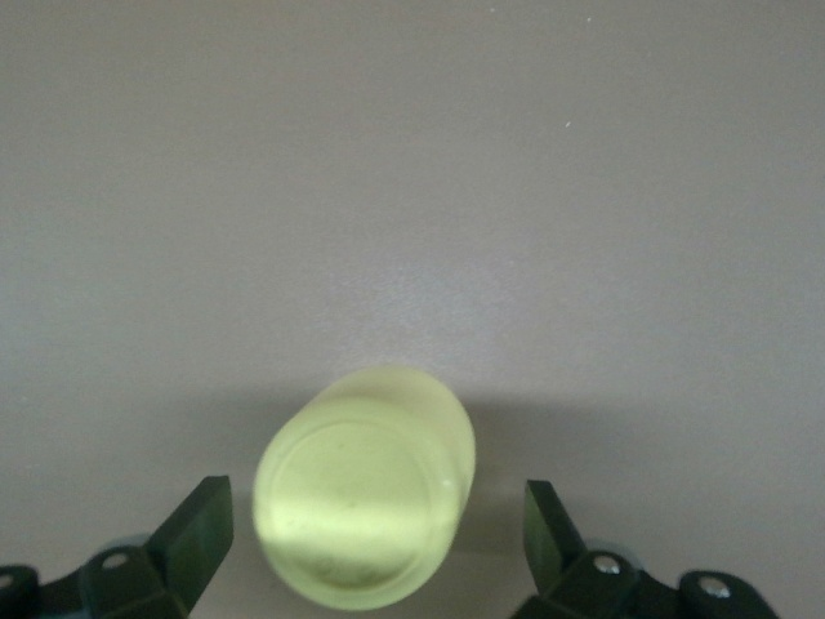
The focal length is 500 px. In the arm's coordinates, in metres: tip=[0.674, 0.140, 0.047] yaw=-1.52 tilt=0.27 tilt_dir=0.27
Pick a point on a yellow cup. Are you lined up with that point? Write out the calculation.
Yellow cup: pixel (365, 476)
Where the gripper would land: (382, 493)
Gap right in the picture ~ 0.000 m
Gap up in the picture ~ 0.012 m
Picture right, in the arm's axes = (cos(yaw), sin(yaw)) = (cos(-1.52), sin(-1.52)) = (0.051, -0.999)
Picture up, in the arm's axes = (-sin(yaw), cos(yaw)) = (0.999, 0.051)
Move = gap right * picture right + gap up * picture up = 0.000 * (0.051, -0.999) + 0.012 * (0.999, 0.051) = (0.012, 0.001) m
Target = tip + move = (0.674, 0.140) + (0.012, 0.001) = (0.686, 0.141) m
Length of the move = sqrt(0.012**2 + 0.001**2) = 0.012 m
Lined up (within 0.02 m)? 0.012 < 0.02, so yes
